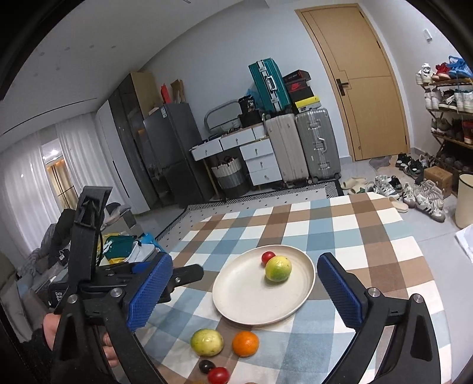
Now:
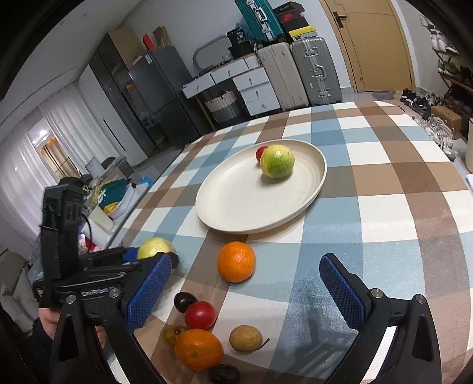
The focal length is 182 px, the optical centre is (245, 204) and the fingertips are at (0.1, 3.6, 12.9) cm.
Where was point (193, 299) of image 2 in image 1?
[213, 365]
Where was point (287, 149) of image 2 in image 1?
[287, 261]
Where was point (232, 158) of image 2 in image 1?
[241, 256]
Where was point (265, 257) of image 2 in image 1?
[265, 341]
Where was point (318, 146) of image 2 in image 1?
[312, 252]
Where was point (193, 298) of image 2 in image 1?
[213, 365]
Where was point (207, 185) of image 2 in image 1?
[221, 279]
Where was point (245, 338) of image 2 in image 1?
out of view
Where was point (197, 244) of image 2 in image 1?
[212, 326]
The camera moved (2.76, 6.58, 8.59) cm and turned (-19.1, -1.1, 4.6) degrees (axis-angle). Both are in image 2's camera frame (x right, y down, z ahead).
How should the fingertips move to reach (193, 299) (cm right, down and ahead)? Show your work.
Match in image 1: (213, 365)
Lens distortion: significant, but it mostly cancels in the depth
With the camera's turn undone = (213, 365) rotated by (19.1, 1.1, -4.6) degrees = (231, 280)
Shift in x = 231 - 193 = 38 px
Pixels from centre = 231 - 245 = -14 px
Depth = (focal length × move right - pixels from centre × move ahead) / shift = (182 × 2.76 - (-14) × 8.59) / 38 = (502.32 - (-120.26)) / 38 = 622.58 / 38 = 16.4 cm
Right of the camera ≈ -5.3 cm
Down from the camera ≈ 9.8 cm
From the fingertips = (right, down, depth) - fingertips = (-5.3, 9.8, 16.4) - (0.1, 3.6, 12.9) = (-5.4, 6.2, 3.5) cm
If I closed now, would that point be between the fingertips? no
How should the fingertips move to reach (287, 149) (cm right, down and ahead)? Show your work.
Match in image 1: (287, 261)
Lens distortion: too large to triangulate
Depth ≈ 24.1 cm
Right of the camera ≈ 6.0 cm
Down from the camera ≈ -7.7 cm
From the fingertips = (right, down, depth) - fingertips = (6.0, -7.7, 24.1) - (0.1, 3.6, 12.9) = (5.9, -11.3, 11.2) cm
If I closed now, would that point be between the fingertips? no
